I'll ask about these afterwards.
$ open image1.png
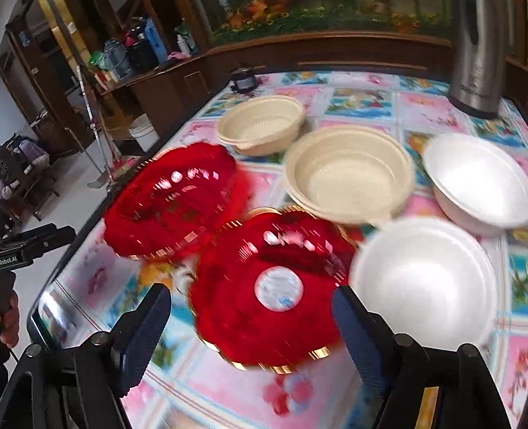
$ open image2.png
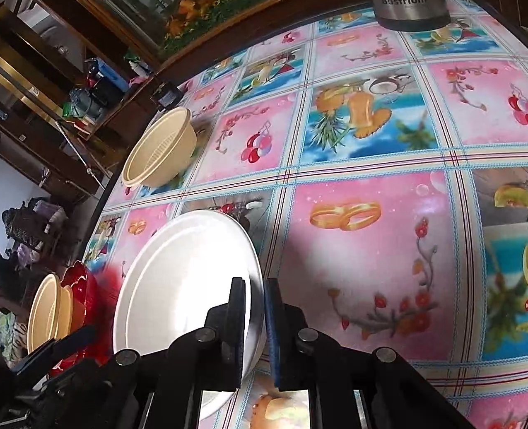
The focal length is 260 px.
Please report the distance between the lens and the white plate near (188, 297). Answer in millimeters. 194 millimeters.
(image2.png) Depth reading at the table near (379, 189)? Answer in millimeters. 175 millimeters.
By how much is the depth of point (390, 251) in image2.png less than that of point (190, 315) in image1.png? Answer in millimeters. 107 millimeters.
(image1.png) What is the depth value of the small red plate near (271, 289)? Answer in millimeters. 239 millimeters.
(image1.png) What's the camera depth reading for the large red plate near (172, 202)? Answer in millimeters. 371 millimeters.
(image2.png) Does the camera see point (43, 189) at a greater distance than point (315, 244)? Yes.
